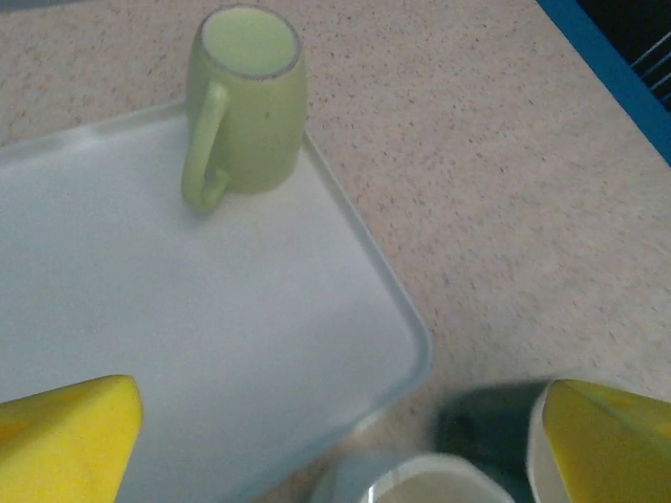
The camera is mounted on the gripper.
Query: Estimate the position of the green mug with respect to the gripper's fingertips: three numbers x, y, z in cm, camera axes x right, y down, z forward.
Result: -4.8, -12.7, 12.4
